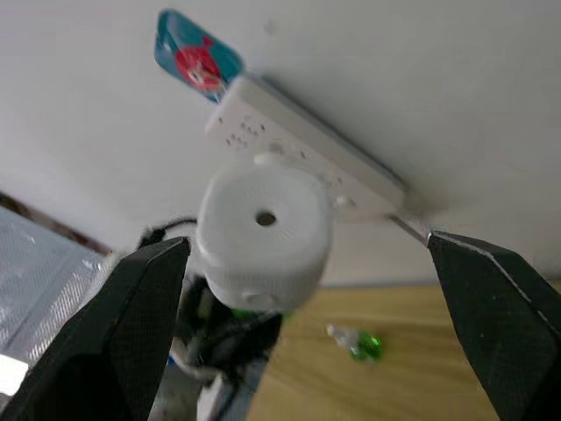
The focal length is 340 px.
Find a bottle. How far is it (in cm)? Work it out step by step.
Position in the image: (363, 346)
Edges: (350, 355), (356, 329)
Apparent span = √((356 − 350)² + (355 − 329)²) = 27 px
Physical span ≈ 3.9 cm
Distance = focal length × physical span ÷ apparent span = 340 × 3.9 ÷ 27 = 49.1 cm
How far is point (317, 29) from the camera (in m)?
0.224
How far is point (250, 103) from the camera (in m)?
0.268
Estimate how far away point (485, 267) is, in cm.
7.5
